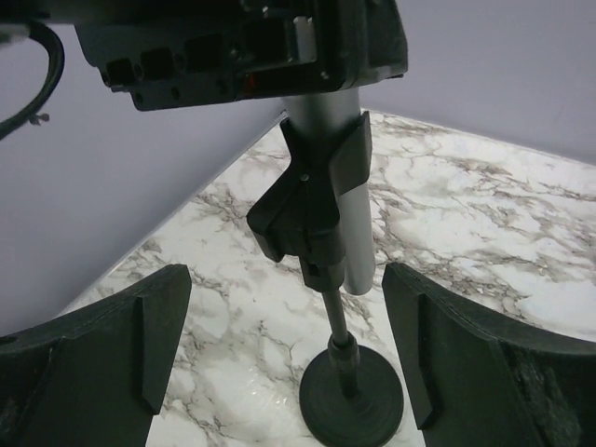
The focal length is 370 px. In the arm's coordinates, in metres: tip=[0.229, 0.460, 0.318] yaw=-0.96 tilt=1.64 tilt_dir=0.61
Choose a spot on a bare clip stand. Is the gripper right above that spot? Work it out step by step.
Bare clip stand: at (350, 386)
Where the gripper would land: (285, 273)
Error right in the picture: about 0.022 m
Error up in the picture: about 0.044 m, after correcting for the viewing angle (in raw pixels, the point is below the landing spot)
Picture right, in the arm's axes = (cos(yaw), sin(yaw)) = (cos(-0.96), sin(-0.96)) = (0.574, -0.819)
Picture up, in the arm's axes = (-sin(yaw), cos(yaw)) = (0.819, 0.574)
Move = error right * picture right + error up * picture up = 0.022 * (0.574, -0.819) + 0.044 * (0.819, 0.574) = (0.049, 0.007) m
Target = tip + move = (0.229, 0.460) + (0.049, 0.007) = (0.278, 0.467) m
Distance to move = sqrt(0.049^2 + 0.007^2) = 0.049 m
Lined up (within 0.02 m)? 0.049 >= 0.02, so no
